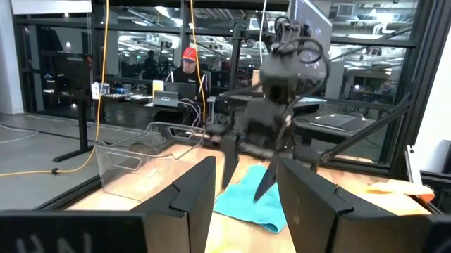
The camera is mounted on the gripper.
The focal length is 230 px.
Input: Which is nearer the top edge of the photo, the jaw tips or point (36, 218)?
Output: The jaw tips.
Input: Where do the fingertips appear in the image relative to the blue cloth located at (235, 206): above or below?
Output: Above.
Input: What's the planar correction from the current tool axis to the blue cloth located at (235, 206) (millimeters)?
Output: Right: 5 mm, then down: 249 mm.
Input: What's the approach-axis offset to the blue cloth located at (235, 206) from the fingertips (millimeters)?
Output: 283 mm.
